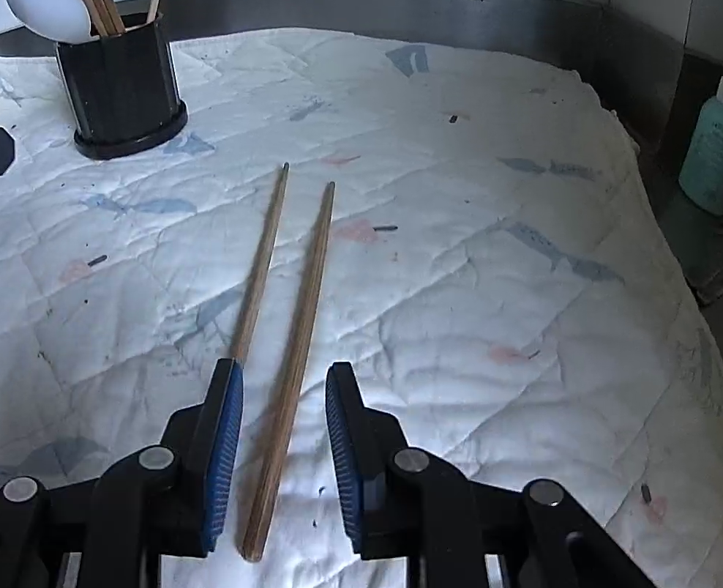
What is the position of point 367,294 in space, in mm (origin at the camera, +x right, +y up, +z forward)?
(3, 0, 238)

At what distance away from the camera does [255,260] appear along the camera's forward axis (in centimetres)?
25.3

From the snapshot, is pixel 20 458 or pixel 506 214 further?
pixel 506 214

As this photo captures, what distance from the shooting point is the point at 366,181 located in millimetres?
314

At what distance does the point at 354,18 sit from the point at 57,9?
1.087 ft

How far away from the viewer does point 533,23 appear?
1.478 ft

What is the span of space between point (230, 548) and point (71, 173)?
1.093ft

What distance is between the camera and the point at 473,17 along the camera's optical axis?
447mm

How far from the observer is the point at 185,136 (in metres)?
0.364

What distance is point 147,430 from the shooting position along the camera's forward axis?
0.572 ft

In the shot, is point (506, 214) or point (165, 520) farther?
point (506, 214)

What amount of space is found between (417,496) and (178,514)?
3.9 centimetres

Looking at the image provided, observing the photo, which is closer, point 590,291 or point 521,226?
point 590,291

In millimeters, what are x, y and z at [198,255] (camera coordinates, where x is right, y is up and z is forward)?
(-96, 22, 254)

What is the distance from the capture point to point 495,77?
442 millimetres

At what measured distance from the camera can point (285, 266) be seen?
25.1 cm

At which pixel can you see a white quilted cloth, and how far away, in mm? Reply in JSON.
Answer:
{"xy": [462, 261], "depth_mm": 259}

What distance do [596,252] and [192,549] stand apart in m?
0.288
